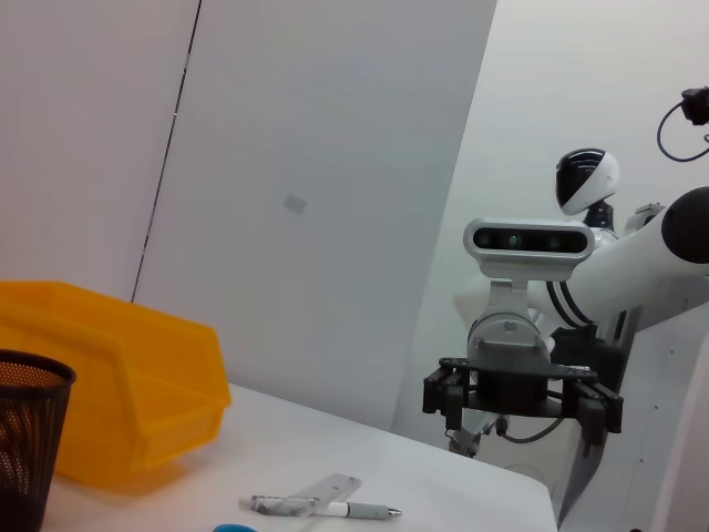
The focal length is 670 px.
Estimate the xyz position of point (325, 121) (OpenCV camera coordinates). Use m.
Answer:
(-0.030, -0.199, 0.911)

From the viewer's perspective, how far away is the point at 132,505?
509 mm

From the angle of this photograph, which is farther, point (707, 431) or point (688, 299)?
point (707, 431)

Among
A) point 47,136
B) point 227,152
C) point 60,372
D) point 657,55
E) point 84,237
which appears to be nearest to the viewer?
point 60,372

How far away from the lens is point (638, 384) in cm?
186.5

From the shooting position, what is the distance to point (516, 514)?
0.685 m

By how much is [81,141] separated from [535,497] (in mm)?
643

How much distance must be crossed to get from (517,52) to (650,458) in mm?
1309

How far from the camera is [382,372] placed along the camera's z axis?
0.922 meters

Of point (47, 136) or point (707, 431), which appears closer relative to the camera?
point (47, 136)

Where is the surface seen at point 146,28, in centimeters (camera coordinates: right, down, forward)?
(-24.1, -29.1, 82.1)

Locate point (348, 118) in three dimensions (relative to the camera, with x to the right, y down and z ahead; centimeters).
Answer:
(0.2, -20.3, 90.7)

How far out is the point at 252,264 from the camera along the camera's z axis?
0.935 metres

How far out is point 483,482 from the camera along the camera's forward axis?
760 mm

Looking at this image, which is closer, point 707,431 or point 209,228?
point 209,228

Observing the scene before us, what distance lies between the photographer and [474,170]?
2.258 metres

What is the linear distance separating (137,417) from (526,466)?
6.436 feet

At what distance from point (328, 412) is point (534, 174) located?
1542 millimetres

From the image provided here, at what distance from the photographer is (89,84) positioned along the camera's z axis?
0.750 m

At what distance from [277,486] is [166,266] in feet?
1.429

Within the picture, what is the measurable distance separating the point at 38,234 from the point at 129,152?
0.178m

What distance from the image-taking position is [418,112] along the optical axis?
35.32 inches

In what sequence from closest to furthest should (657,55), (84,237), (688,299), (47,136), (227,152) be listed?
(47,136)
(84,237)
(227,152)
(688,299)
(657,55)
